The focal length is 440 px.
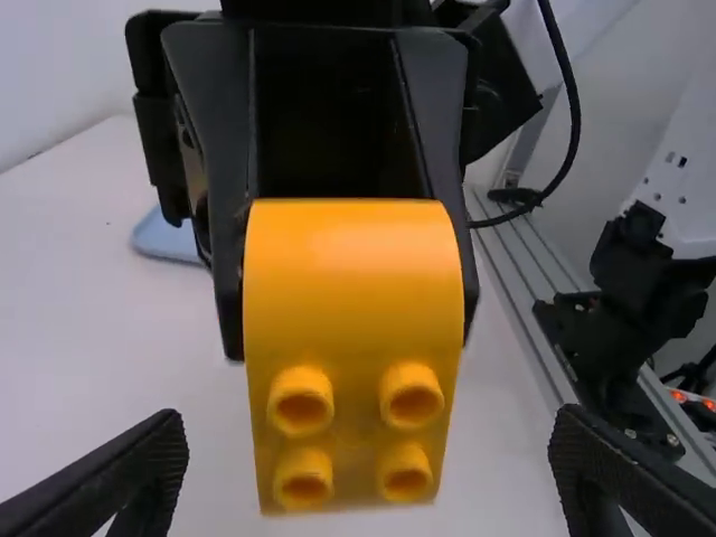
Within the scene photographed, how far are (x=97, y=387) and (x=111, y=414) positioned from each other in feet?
0.097

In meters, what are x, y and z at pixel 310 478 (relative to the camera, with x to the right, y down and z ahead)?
(-0.009, 0.032, 0.067)

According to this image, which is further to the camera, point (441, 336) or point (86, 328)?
point (86, 328)

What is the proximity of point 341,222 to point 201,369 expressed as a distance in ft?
1.157

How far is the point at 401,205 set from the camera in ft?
0.235

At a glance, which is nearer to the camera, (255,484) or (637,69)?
(255,484)

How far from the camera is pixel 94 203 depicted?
0.556 meters

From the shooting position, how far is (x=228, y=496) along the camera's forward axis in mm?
294

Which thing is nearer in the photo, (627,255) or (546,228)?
(627,255)

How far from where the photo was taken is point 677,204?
12.70 inches

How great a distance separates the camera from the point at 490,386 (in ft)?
1.478

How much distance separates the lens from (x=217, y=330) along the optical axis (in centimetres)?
42.1

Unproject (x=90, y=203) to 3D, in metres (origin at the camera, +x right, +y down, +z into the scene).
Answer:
(-0.355, -0.089, 0.554)

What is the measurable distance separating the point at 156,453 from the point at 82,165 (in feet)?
2.298

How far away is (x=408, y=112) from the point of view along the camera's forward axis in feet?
0.310

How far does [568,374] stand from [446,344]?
43.5cm

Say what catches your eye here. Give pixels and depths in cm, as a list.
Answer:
- held block (352, 281): 6.3 cm

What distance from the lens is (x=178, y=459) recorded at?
0.281 feet
